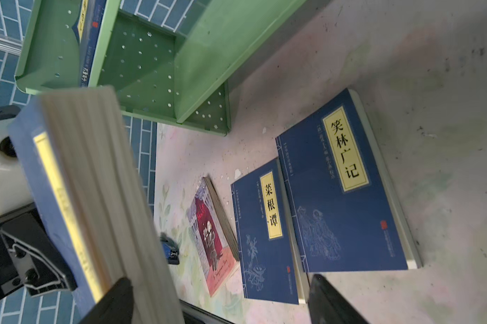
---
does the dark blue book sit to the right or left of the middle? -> right
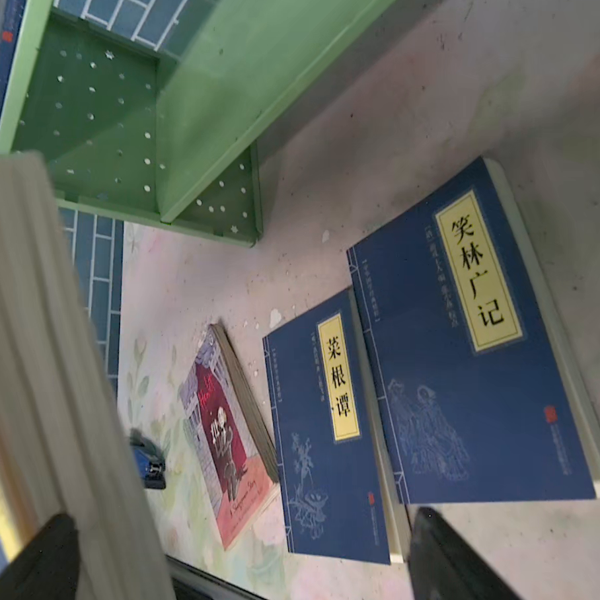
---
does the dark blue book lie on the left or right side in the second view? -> right
